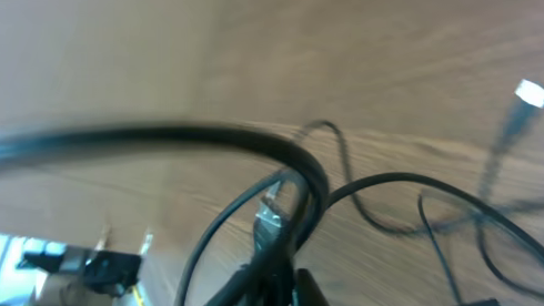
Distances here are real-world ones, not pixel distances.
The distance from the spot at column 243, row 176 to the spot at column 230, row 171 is 53 millimetres.
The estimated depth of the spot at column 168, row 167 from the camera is 921 millimetres.
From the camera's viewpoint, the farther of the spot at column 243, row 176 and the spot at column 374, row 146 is the spot at column 243, row 176.
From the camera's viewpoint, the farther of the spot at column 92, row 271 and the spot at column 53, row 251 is the spot at column 92, row 271.
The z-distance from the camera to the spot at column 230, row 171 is 654 millimetres.
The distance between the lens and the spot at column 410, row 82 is 376 millimetres.
